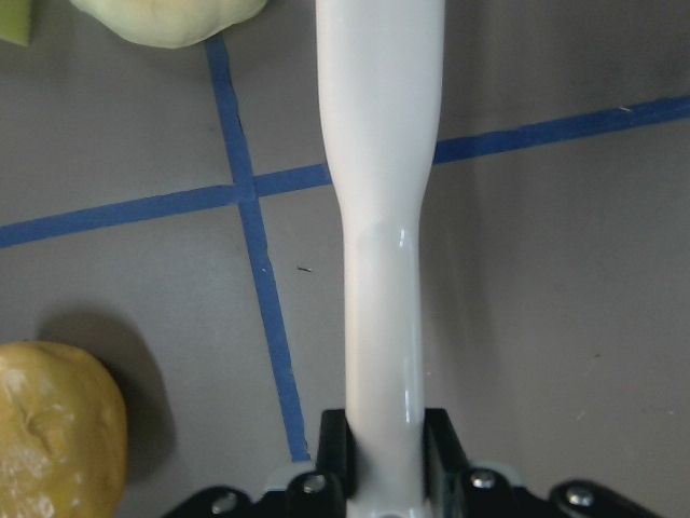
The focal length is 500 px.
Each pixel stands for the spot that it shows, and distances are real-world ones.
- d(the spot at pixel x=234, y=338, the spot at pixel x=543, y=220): 6 inches
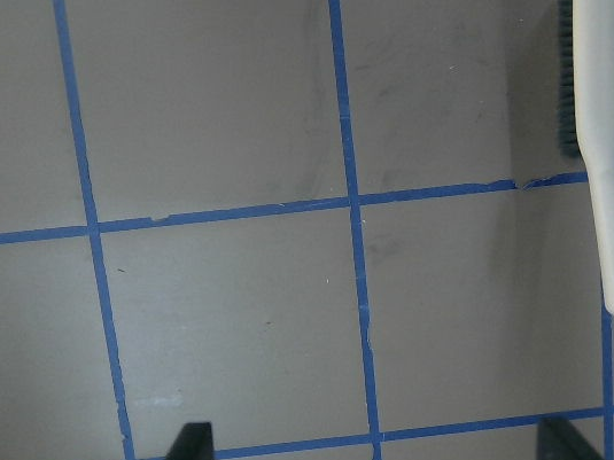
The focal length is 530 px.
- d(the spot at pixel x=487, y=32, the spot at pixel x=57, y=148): 16 inches
